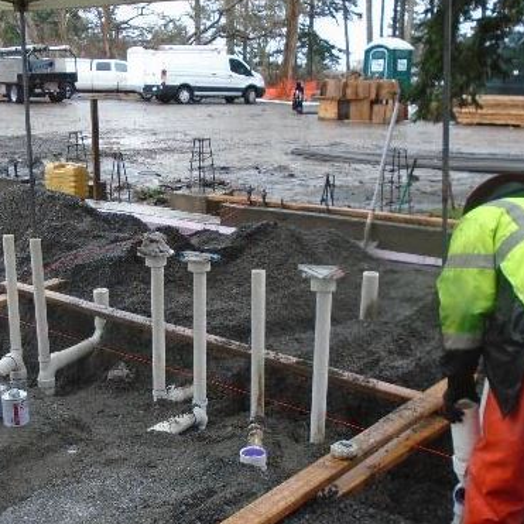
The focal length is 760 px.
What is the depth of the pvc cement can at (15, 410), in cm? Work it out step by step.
Opposite edges: (15, 388), (15, 427)
Real size ≈ 22.9 cm
Size in the image = 427 - 388 = 39 px
Distance from the camera = focal length × real size / size in the image = 760 × 22.9 / 39 = 446.3 cm
